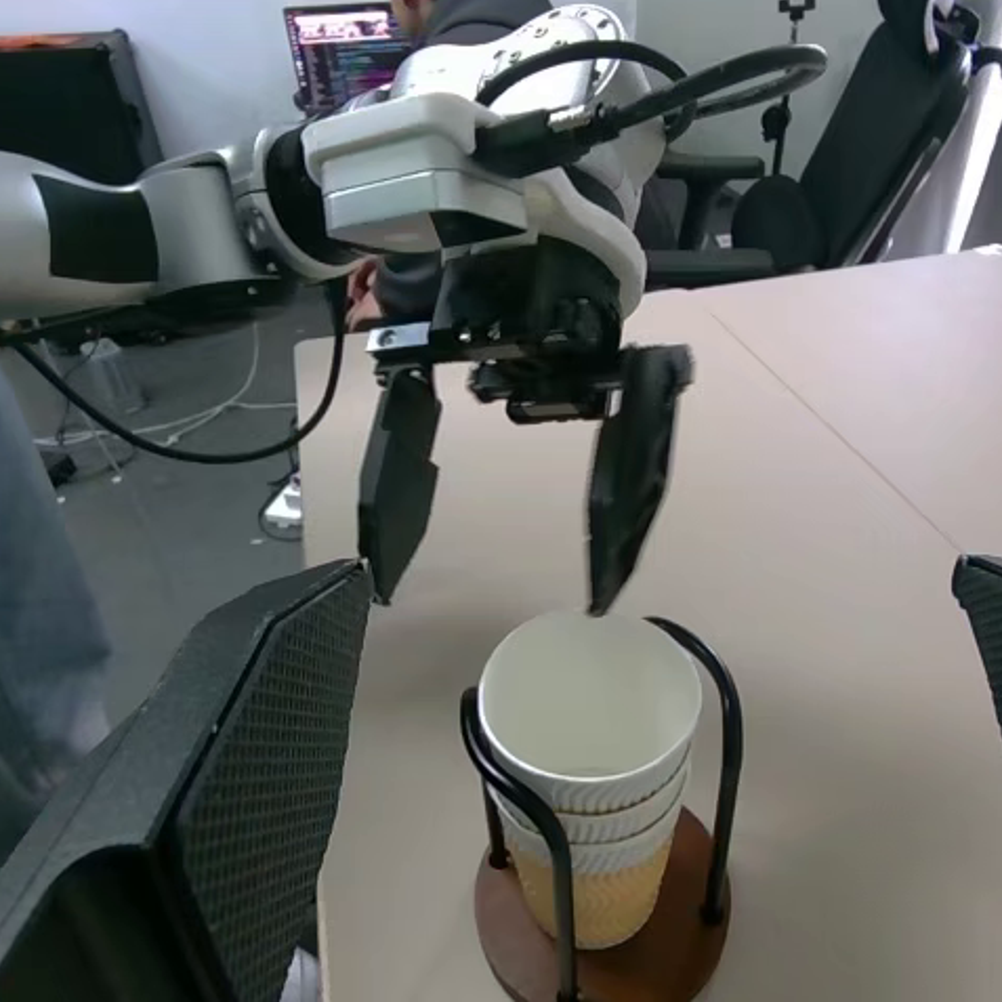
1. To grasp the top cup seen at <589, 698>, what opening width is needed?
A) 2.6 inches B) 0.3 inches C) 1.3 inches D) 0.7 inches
A) 2.6 inches
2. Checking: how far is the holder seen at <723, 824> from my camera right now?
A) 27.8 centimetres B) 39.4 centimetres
A) 27.8 centimetres
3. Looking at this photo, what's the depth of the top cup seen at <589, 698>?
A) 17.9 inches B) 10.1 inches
B) 10.1 inches
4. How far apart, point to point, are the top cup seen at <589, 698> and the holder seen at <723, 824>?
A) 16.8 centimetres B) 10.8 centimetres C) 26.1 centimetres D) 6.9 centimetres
D) 6.9 centimetres
